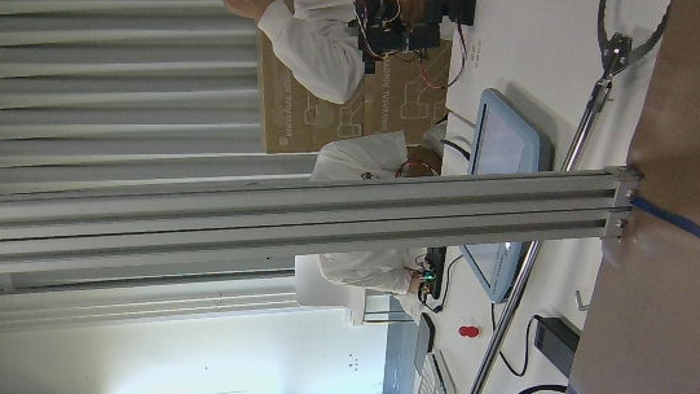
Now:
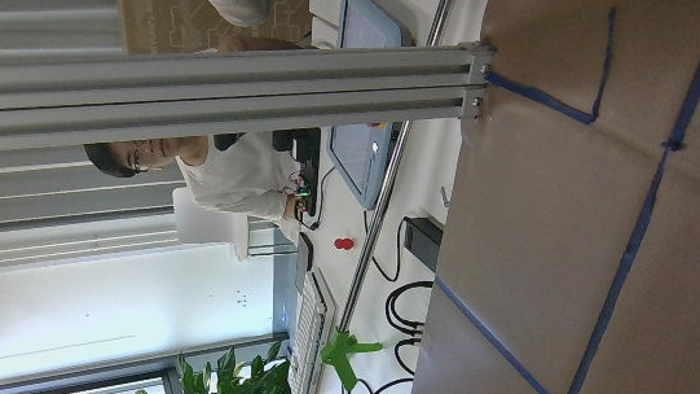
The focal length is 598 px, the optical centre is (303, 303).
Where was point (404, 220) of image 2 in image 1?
[534, 318]
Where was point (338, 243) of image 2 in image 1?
[462, 330]
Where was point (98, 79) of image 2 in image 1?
[267, 204]
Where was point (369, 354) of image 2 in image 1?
out of view
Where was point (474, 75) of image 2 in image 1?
[619, 199]
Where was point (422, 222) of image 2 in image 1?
[554, 322]
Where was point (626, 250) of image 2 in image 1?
out of view
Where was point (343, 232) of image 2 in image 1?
[468, 319]
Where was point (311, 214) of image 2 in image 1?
[435, 297]
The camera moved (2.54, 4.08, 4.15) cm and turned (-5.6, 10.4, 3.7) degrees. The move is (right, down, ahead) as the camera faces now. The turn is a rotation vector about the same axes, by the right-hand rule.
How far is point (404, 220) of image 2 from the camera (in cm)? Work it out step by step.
Same point in image 1: (534, 318)
Lens distortion: small
With the camera's turn undone = (534, 318) rotated by (5.6, -10.4, -3.7) degrees = (415, 249)
Parallax in y = 249 − 220 = 29 px
Pixels from centre = 249 − 303 = -54 px
Depth = (focal length × move down − pixels from centre × move ahead) / parallax = (598 × 4.08 − (-54) × 4.15) / 29 = (2439.84 − (-224.1)) / 29 = 2663.94 / 29 = 91.9 cm
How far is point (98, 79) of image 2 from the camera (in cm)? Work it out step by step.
Same point in image 1: (267, 204)
Lens distortion: small
With the camera's turn undone = (267, 204) rotated by (5.6, -10.4, -3.7) degrees = (145, 145)
Parallax in y = 145 − 79 = 66 px
Pixels from centre = 145 − 303 = -158 px
Depth = (focal length × move down − pixels from centre × move ahead) / parallax = (598 × 4.08 − (-158) × 4.15) / 66 = (2439.84 − (-655.7)) / 66 = 3095.54 / 66 = 46.9 cm
